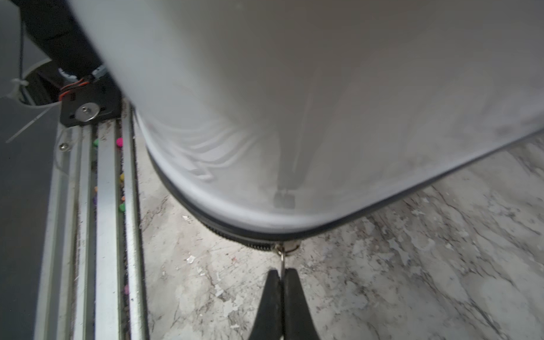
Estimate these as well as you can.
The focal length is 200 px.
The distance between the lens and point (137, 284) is 20cm.
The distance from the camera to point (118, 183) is 25cm.
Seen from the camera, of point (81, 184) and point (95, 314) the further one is point (81, 184).
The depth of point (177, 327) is 19cm.
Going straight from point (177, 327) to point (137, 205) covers 13cm.
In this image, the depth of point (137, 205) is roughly 24cm.
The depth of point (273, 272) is 9cm.
